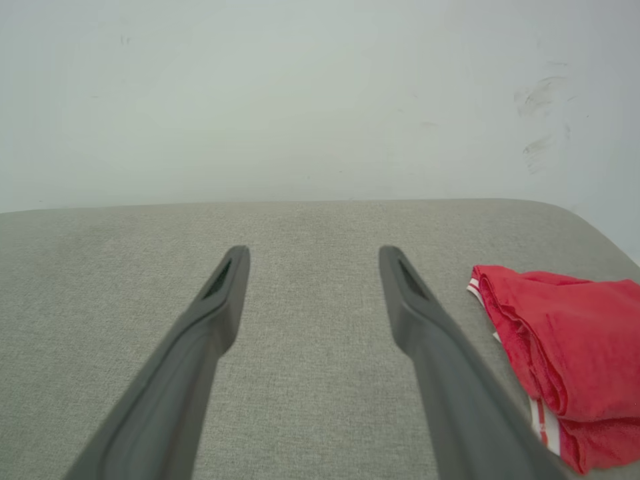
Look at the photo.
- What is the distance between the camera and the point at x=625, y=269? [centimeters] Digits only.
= 36.5
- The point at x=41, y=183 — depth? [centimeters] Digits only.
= 75.0
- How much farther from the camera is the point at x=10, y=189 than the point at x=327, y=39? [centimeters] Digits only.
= 22.3
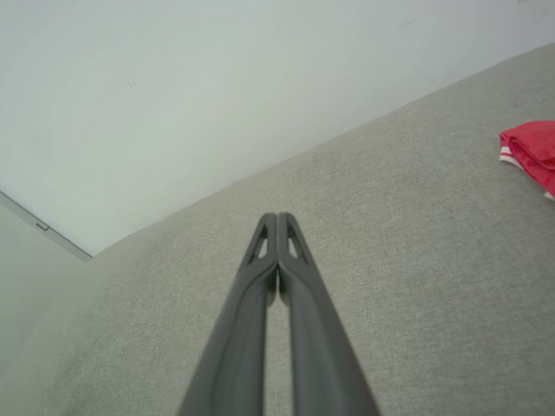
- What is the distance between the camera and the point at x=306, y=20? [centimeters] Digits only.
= 52.0
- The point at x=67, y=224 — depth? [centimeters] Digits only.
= 95.5
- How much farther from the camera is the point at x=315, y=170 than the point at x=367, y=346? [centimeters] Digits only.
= 20.5
